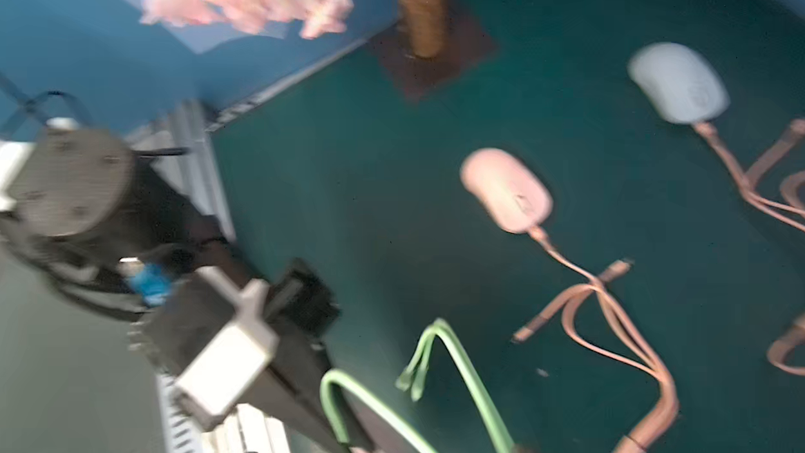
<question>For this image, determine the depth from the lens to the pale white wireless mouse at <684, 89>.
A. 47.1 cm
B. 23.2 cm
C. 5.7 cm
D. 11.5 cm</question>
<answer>A</answer>
